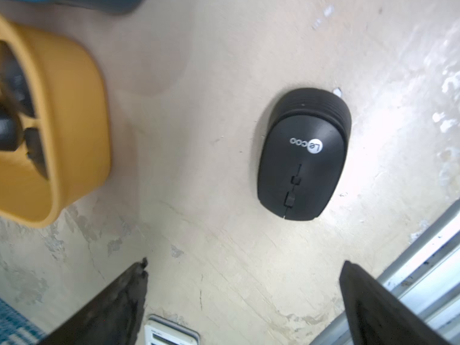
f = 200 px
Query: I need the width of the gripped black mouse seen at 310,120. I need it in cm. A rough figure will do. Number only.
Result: 5
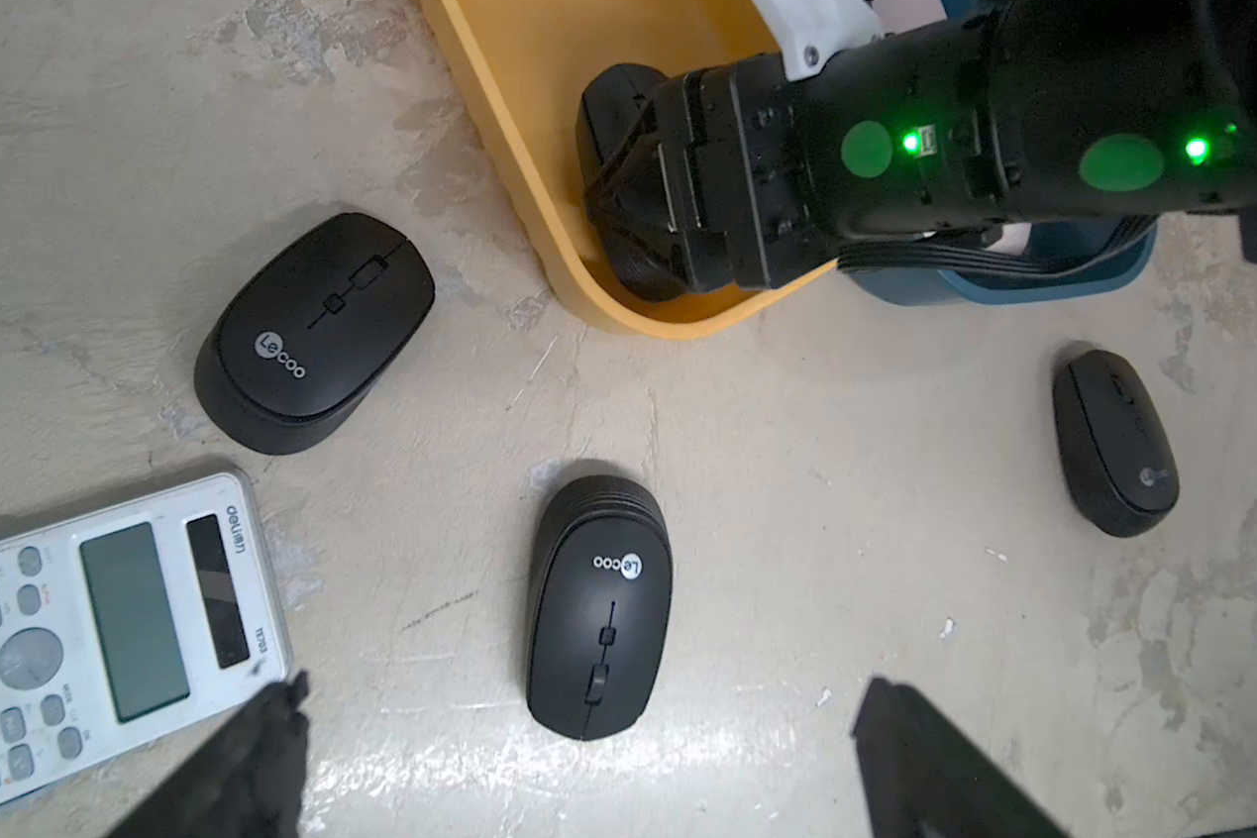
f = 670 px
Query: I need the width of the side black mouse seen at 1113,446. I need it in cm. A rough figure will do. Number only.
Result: 6
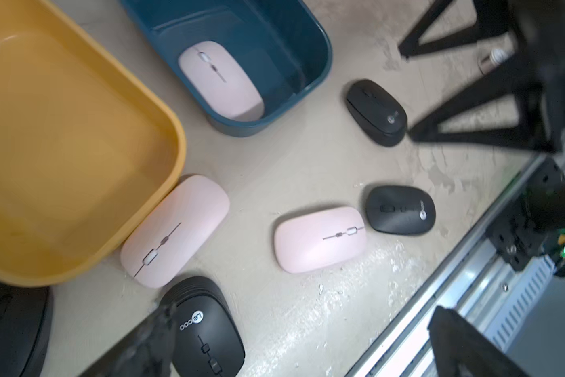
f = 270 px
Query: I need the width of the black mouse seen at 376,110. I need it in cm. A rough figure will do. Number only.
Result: 6
